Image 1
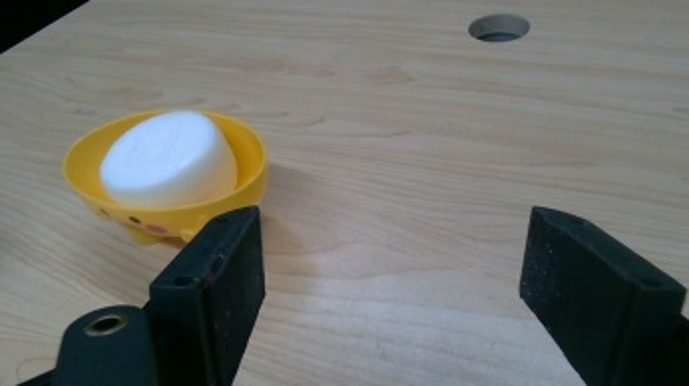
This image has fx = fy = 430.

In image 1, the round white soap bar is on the left.
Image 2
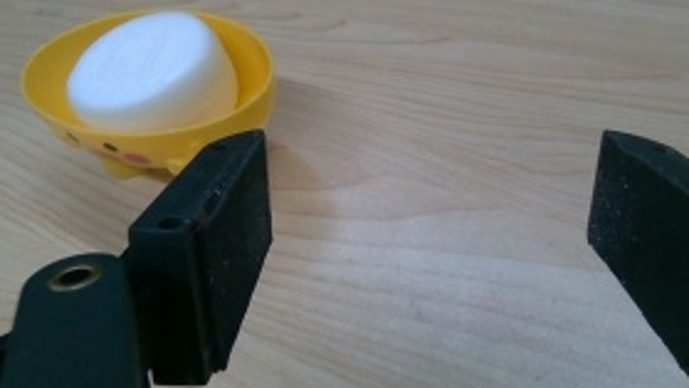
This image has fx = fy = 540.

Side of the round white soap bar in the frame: left.
